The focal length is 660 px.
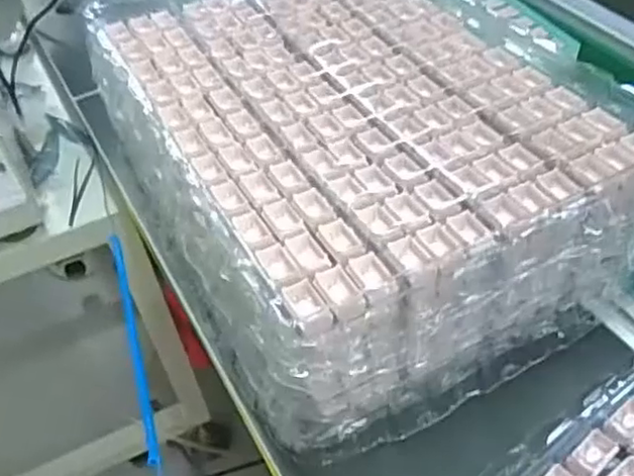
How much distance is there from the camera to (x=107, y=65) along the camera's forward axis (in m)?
0.65

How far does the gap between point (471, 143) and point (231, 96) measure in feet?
0.73

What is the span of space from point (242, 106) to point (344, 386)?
0.908ft

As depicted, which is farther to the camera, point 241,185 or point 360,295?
point 241,185

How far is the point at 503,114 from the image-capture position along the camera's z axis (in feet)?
1.80

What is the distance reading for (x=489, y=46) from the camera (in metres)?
0.63

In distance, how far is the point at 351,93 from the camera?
59.6 centimetres

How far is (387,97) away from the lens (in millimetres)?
587

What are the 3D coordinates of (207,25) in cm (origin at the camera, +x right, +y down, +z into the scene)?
(-11.2, -21.7, 69.9)

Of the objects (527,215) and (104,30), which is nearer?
(527,215)

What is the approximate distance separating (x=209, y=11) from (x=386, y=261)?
1.339ft

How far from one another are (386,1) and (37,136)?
1.825ft

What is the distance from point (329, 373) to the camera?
428 millimetres

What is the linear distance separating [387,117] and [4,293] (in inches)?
50.03

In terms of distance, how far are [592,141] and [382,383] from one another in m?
0.25

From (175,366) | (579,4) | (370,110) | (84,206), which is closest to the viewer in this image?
(370,110)

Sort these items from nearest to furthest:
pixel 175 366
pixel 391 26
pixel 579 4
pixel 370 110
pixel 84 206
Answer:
pixel 370 110
pixel 391 26
pixel 84 206
pixel 579 4
pixel 175 366

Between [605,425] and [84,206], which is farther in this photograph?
[84,206]

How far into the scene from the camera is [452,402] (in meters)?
0.49

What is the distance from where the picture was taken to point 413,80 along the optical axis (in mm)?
603

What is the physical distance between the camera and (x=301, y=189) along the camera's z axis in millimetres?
505

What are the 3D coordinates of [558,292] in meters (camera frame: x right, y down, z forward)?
(0.193, 0.044, 0.518)

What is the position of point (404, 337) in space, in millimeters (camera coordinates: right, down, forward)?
(61, 69, 451)
